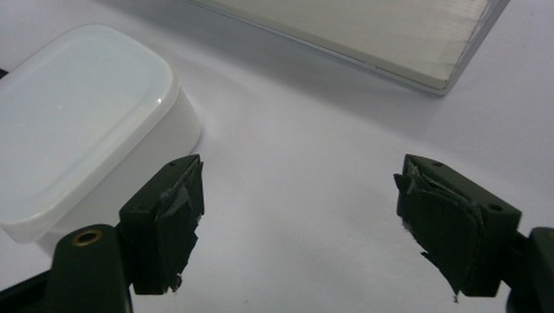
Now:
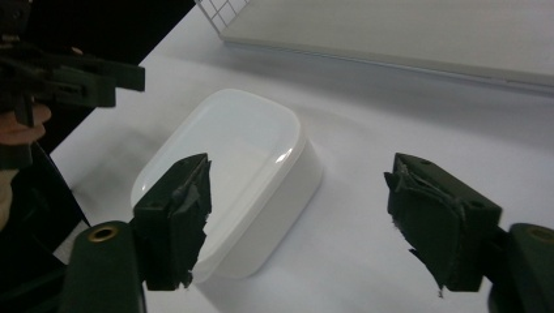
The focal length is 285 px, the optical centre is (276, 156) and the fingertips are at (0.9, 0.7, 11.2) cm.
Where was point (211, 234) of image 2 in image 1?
[52, 187]
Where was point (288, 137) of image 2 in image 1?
[158, 87]
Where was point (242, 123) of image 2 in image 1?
[110, 65]
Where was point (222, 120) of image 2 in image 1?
[87, 59]
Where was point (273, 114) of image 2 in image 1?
[147, 59]
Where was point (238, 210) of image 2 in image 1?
[91, 160]
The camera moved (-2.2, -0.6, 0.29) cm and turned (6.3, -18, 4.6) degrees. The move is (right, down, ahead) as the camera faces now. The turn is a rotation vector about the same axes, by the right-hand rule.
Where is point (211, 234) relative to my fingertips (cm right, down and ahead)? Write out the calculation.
Same point in image 1: (52, 187)
Lens distortion: small
Without the rotation = (52, 187) rotated by (-6.3, 18, -4.6) degrees = (172, 224)
Parallax in x = 172 − 211 = -39 px
Pixels from centre = 172 − 276 = -104 px
Depth = (focal length × move right − pixels from centre × move ahead) / parallax = (285 × (-2.2) − (-104) × 0.29) / (-39) = (-627 − (-30.16)) / (-39) = -596.84 / (-39) = 15.3 cm
Right of the camera = (x − centre x) × depth / focal length = (211 − 276) × 15.3 / 285 = -3.5 cm
Down from the camera = (y − centre y) × depth / focal length = (234 − 156) × 15.3 / 285 = 4.2 cm
From the fingertips = (right, down, depth) − fingertips = (-3.5, 4.2, 15.3) − (0.9, 0.7, 11.2) = (-4.4, 3.5, 4.1) cm
Would the fingertips close on that exact spot? no
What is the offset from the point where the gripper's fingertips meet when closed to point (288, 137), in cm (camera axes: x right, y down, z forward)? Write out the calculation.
Same point in image 1: (158, 87)
Lens distortion: small
Without the rotation = (158, 87) rotated by (-6.3, 18, -4.6) degrees = (251, 129)
Parallax in x = 251 − 288 = -37 px
Pixels from centre = 251 − 276 = -25 px
Depth = (focal length × move right − pixels from centre × move ahead) / parallax = (285 × (-2.2) − (-25) × 0.29) / (-37) = (-627 − (-7.25)) / (-37) = -619.75 / (-37) = 16.8 cm
Right of the camera = (x − centre x) × depth / focal length = (288 − 276) × 16.8 / 285 = 0.7 cm
Down from the camera = (y − centre y) × depth / focal length = (137 − 156) × 16.8 / 285 = -1.1 cm
From the fingertips = (right, down, depth) − fingertips = (0.7, -1.1, 16.8) − (0.9, 0.7, 11.2) = (-0.2, -1.8, 5.6) cm
Would the fingertips close on that exact spot? no
